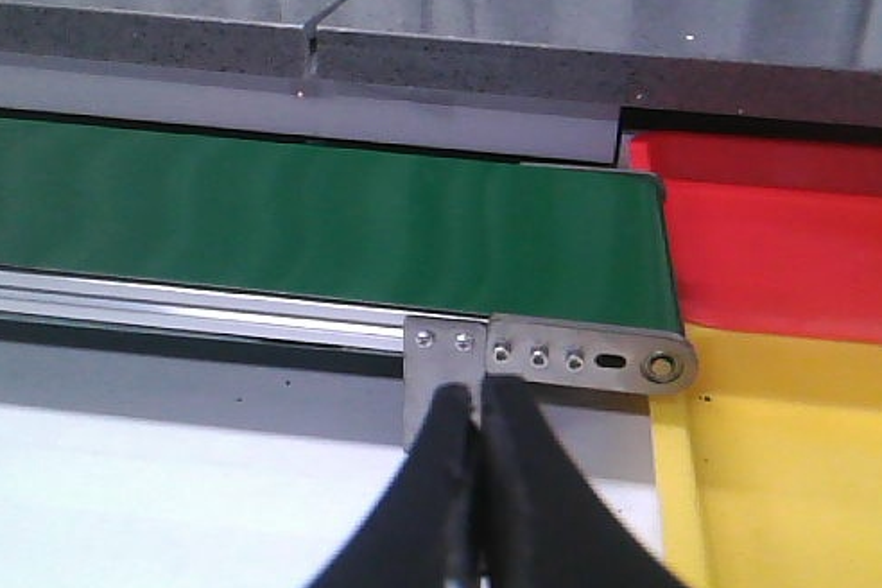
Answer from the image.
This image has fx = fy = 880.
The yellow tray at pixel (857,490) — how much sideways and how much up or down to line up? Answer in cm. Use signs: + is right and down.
+15.1, +16.2
